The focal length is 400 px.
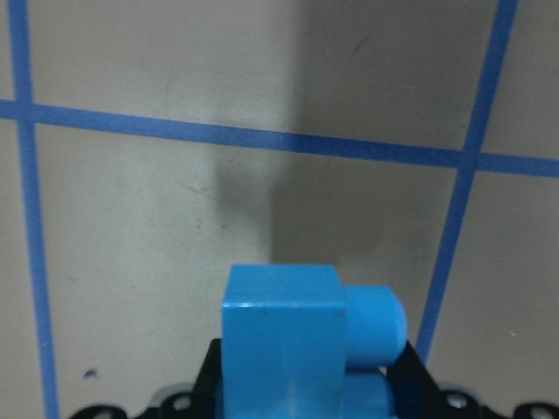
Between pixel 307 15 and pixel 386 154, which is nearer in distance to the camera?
pixel 307 15

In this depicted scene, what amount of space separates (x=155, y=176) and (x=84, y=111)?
0.161 ft

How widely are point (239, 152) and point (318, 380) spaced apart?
0.434ft

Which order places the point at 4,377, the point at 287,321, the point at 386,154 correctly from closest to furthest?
the point at 287,321 < the point at 386,154 < the point at 4,377

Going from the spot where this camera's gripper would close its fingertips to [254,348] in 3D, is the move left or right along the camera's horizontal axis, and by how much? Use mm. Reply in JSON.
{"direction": "left", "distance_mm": 20}

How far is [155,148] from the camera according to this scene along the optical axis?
21.9 centimetres

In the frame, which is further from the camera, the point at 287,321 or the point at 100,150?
the point at 100,150

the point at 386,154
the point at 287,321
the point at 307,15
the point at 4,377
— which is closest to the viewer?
the point at 287,321

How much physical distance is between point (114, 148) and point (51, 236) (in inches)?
2.61

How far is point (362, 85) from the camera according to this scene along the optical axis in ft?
0.688

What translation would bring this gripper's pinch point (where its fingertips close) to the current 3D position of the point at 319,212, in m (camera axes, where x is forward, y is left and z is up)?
(0.070, -0.009, 0.057)

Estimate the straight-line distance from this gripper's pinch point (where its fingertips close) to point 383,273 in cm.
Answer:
9.7

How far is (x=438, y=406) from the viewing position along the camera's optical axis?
0.108 meters

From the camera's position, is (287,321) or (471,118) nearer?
(287,321)

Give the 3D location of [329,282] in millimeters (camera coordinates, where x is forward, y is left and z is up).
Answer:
(133, -16, -23)

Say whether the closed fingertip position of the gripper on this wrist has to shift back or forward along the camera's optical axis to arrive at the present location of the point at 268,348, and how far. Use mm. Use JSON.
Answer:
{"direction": "back", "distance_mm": 40}

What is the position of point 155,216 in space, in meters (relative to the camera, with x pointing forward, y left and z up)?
(0.231, 0.072, -0.003)

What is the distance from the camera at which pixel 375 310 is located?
0.131 meters

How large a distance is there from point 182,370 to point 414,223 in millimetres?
174

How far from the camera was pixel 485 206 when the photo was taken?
0.755 ft

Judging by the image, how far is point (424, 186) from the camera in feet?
0.742

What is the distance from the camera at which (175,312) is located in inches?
9.83

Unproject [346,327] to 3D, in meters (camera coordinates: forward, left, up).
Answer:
(0.120, -0.019, -0.035)

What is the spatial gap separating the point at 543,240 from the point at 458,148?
0.258 ft

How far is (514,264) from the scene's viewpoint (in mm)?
241

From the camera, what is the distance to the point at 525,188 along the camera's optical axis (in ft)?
0.745

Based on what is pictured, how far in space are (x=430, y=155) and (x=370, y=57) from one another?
6.2 centimetres
